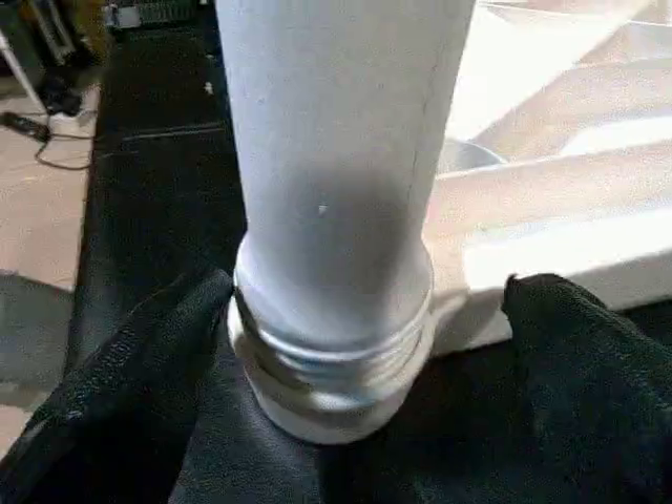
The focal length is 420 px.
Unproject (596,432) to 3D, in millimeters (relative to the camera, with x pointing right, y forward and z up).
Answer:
(41, 65, -28)

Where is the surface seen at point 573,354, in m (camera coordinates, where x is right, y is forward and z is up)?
(0.041, 0.071, -0.017)

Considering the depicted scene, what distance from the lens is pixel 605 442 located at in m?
0.063

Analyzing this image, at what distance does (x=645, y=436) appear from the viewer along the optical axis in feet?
0.194

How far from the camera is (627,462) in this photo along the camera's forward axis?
60mm

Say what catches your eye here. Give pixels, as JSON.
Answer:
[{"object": "socket", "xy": [331, 361]}]

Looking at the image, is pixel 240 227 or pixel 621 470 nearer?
pixel 621 470

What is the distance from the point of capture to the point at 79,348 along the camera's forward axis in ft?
0.594

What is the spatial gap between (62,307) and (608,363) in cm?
41.2

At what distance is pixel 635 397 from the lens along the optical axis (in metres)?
0.060

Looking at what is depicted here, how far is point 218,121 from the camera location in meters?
0.289

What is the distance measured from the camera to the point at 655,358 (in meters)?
0.063

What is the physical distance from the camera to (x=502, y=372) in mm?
171

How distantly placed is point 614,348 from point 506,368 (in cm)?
11.4

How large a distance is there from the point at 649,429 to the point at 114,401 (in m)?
0.078
